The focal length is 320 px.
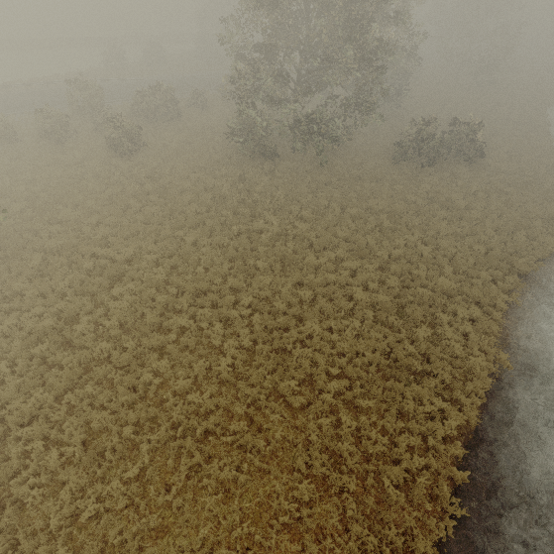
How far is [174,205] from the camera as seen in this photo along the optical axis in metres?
19.4

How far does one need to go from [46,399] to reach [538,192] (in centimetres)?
3110

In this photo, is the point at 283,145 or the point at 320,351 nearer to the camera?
the point at 320,351

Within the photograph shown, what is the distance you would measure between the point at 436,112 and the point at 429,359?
33442 millimetres

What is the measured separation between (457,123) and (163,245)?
23714 millimetres

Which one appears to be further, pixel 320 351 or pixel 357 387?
pixel 320 351

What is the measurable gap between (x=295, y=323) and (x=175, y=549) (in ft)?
27.2

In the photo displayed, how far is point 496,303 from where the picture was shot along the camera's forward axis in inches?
597

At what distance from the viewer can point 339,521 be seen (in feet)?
29.3

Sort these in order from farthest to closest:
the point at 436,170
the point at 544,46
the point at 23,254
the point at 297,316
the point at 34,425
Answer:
1. the point at 544,46
2. the point at 436,170
3. the point at 23,254
4. the point at 297,316
5. the point at 34,425

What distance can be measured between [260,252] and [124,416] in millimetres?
9704

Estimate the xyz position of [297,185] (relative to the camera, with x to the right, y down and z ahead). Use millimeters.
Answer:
(1398, -6253, 21715)

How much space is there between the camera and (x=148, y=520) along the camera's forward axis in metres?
8.52

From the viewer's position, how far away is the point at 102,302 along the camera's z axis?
14.0m

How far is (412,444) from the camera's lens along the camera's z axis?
10.2 metres

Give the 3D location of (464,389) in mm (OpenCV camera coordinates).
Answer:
(6954, 4200, 12038)

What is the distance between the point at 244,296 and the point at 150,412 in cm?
602

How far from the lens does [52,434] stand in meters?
9.69

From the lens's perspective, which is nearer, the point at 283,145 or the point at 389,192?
the point at 389,192

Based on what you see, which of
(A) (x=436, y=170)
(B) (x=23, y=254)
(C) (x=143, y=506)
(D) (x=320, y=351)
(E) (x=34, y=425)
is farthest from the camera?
(A) (x=436, y=170)

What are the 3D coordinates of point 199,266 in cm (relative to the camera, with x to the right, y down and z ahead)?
(-396, -56, 1608)

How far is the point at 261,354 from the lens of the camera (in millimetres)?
12481
